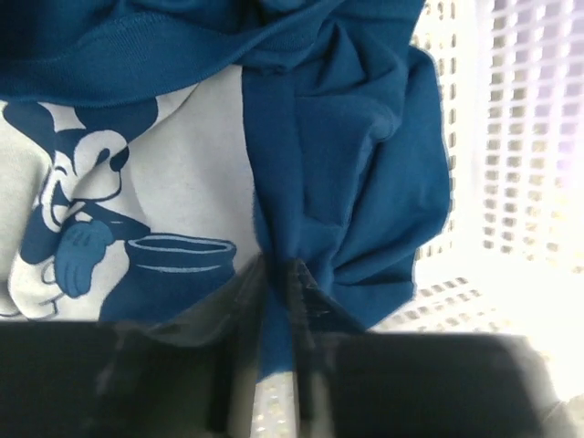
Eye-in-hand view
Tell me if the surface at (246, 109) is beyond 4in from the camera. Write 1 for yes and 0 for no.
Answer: 1
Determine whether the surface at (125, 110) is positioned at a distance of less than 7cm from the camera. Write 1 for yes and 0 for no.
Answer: 0
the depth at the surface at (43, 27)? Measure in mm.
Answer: That's 114mm.
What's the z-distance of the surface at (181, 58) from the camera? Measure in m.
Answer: The depth is 0.123m.
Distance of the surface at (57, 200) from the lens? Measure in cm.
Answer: It's 12.3cm away.
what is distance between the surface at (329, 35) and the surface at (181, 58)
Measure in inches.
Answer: The distance is about 2.9in.
